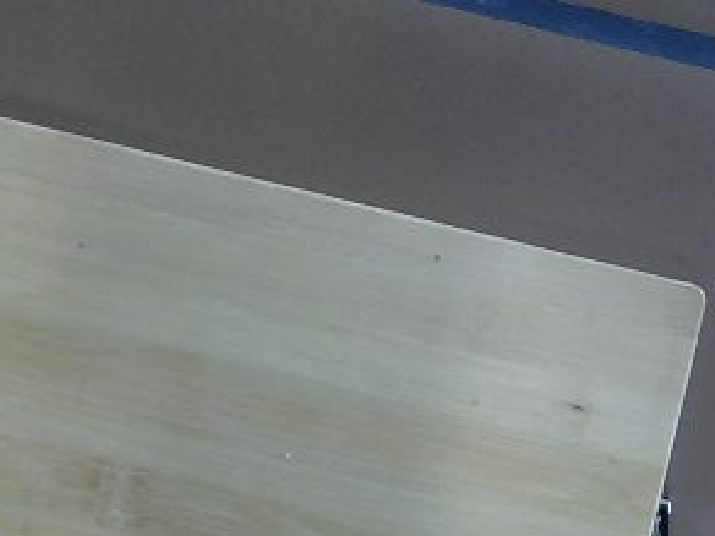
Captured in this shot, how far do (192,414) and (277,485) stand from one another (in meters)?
0.034

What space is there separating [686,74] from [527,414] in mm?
116

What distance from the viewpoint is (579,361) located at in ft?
1.110

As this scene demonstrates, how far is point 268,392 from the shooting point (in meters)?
0.352

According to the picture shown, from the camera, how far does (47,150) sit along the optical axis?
1.186 ft

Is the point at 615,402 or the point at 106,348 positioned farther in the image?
the point at 106,348

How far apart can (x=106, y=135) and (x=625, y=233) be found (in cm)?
16.6

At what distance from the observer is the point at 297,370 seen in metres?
0.351

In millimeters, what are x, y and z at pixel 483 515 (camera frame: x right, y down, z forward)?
(38, 75, 344)

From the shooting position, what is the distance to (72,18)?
14.54 inches

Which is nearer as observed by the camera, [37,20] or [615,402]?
[615,402]

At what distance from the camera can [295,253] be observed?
0.351m

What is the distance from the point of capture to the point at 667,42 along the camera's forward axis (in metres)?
0.342

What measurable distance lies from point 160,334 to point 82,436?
0.039m

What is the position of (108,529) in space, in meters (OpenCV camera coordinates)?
(-0.075, 0.079, 0.360)

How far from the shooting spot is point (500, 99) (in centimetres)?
35.0

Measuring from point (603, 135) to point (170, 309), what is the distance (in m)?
0.144

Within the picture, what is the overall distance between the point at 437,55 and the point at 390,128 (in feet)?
0.090

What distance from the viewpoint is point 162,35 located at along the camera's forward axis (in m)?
0.365

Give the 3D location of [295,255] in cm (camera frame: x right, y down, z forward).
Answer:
(-1.9, -0.4, 35.1)
